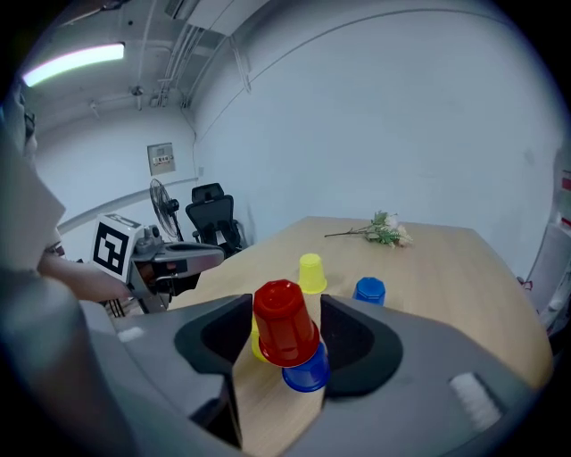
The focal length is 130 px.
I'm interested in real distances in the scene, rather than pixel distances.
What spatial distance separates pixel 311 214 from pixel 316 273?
81.7 centimetres

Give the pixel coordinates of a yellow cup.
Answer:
(256,346)

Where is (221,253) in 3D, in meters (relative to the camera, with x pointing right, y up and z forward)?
(-0.100, -0.039, 0.201)

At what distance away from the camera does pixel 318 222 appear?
30.99 inches

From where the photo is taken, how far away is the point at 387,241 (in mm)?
412

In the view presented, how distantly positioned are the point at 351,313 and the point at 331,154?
0.955 meters

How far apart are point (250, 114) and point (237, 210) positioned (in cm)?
118.1

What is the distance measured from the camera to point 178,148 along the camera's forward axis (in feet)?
6.354

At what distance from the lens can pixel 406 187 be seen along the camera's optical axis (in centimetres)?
58.6

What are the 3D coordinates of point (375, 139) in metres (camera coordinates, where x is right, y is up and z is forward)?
(0.519, 0.509, 0.604)

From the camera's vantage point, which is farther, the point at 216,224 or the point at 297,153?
the point at 216,224

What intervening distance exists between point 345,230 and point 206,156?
8.007ft

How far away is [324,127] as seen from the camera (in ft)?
2.489

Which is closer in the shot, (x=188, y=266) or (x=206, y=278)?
(x=188, y=266)

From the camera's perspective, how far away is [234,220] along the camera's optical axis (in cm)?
188.4

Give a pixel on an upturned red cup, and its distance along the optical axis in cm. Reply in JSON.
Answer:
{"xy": [284, 323], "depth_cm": 9.0}

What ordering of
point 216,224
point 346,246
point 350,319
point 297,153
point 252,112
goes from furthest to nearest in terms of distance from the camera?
point 216,224, point 252,112, point 297,153, point 346,246, point 350,319

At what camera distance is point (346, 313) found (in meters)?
0.066

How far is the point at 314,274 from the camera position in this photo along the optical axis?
292 mm

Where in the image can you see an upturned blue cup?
[308,374]
